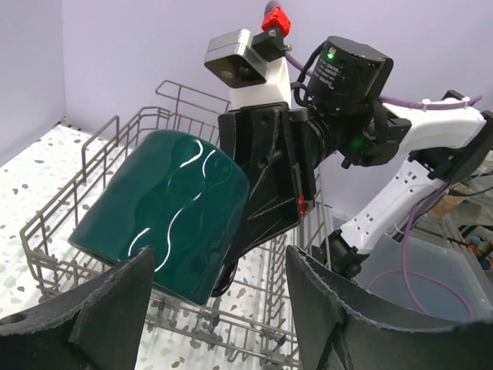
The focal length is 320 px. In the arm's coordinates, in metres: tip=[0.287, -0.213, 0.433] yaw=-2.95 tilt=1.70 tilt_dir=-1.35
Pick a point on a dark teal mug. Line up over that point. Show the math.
Dark teal mug: pixel (167, 215)
Going straight down, the gripper lands at: (201, 298)
Error right in the image ≈ -0.028 m
Error up in the image ≈ 0.025 m
Image right, in the arm's axes = (cos(yaw), sin(yaw)) = (cos(-2.95), sin(-2.95)) = (-0.982, -0.190)
Image up, in the arm's axes = (-sin(yaw), cos(yaw)) = (0.190, -0.982)
Move = error right · image right + error up · image up = -0.028 · (-0.982, -0.190) + 0.025 · (0.190, -0.982) = (0.032, -0.019) m
New position = tip + move = (0.287, -0.213) + (0.032, -0.019) = (0.319, -0.232) m
Length of the move = √(0.032² + (-0.019)²) = 0.037 m
Lined up to begin with (within 0.02 m)? 0.037 ≥ 0.02, so no
